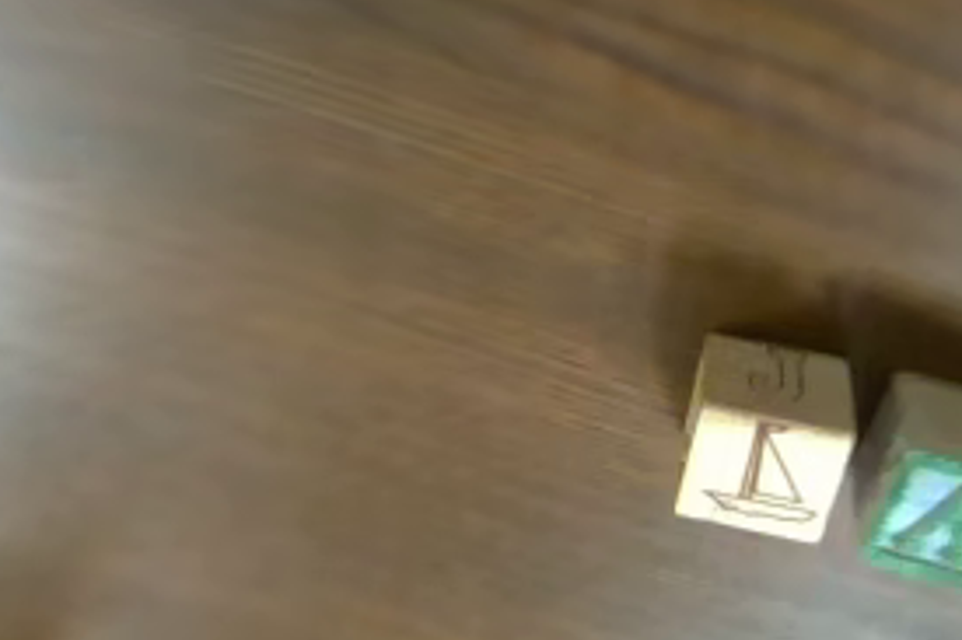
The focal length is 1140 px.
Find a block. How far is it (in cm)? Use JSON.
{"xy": [771, 400], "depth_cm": 22.8}
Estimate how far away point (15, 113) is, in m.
0.26
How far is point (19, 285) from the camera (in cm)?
27.9
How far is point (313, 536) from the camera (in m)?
0.30
